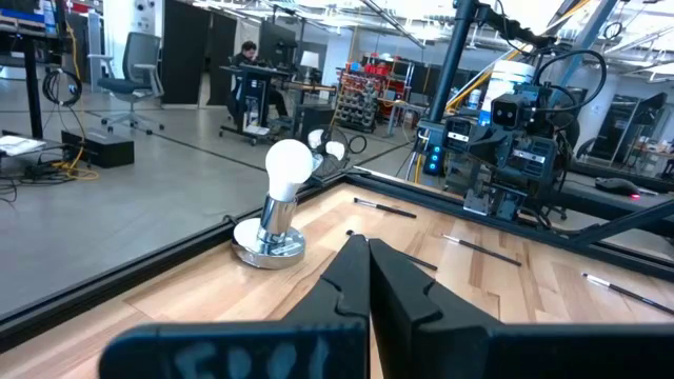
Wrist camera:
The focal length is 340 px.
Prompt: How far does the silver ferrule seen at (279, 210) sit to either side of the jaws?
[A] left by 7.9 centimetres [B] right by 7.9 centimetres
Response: A

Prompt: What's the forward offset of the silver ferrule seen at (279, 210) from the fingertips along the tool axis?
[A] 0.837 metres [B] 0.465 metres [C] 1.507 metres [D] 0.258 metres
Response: D

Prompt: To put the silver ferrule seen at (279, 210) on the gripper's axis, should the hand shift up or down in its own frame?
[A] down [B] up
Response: A

